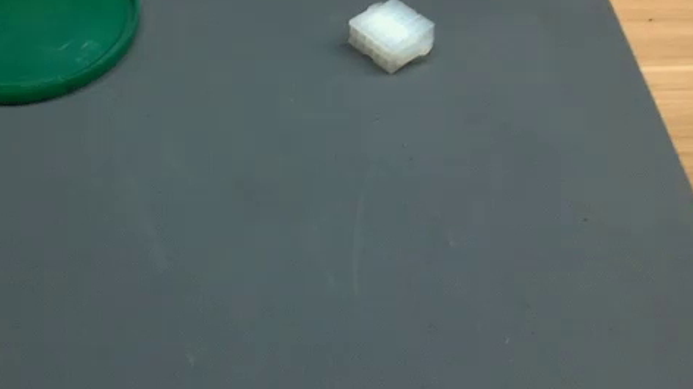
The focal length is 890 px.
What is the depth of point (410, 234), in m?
0.296
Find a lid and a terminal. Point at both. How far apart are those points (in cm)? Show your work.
Lid: pixel (31, 24), depth ≈ 37.0 cm
Terminal: pixel (392, 34), depth ≈ 34.6 cm
Difference in the image plane ≈ 14.6 cm
Depth difference = 37.0 - 34.6 = 2.4 cm
Distance = √(difference in the image plane² + depth difference²) = √(14.6² + 2.4²) = 14.8 cm
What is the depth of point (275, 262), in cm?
29.1
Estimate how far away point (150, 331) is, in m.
0.275
